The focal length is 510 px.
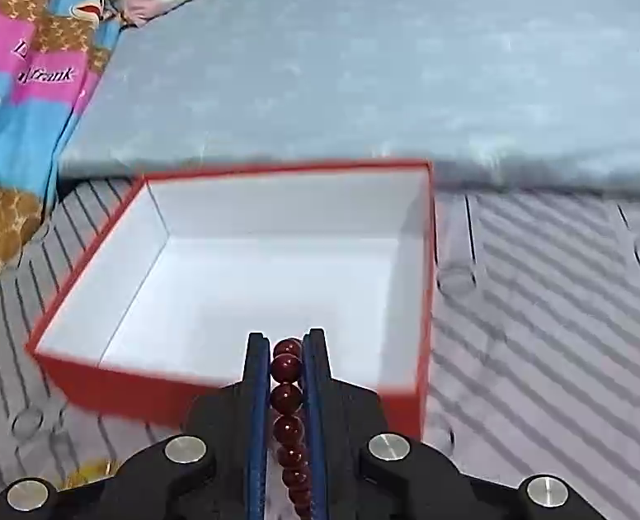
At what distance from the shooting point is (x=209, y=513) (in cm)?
6.6

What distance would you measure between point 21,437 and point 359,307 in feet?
0.825

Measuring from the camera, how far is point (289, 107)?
49.3cm

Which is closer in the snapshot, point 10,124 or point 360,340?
point 360,340

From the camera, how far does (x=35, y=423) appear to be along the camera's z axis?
0.997 feet

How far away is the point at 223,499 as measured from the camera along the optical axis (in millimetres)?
68

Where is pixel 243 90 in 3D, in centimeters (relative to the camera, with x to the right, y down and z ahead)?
(-8.4, -18.8, 54.3)

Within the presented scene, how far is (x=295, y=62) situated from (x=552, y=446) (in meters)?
0.499

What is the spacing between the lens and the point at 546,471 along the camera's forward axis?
23.3cm

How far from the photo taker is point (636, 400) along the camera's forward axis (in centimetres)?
24.7

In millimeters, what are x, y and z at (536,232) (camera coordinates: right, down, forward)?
(162, -19, 359)

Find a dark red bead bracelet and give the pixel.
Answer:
(287,404)

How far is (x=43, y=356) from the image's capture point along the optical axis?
0.865ft

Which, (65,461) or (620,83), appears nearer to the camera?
(65,461)

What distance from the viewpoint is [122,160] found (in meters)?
0.489

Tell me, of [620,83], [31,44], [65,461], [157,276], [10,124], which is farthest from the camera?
[31,44]

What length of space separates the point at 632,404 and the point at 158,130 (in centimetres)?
48.8

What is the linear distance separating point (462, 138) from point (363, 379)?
0.220 m
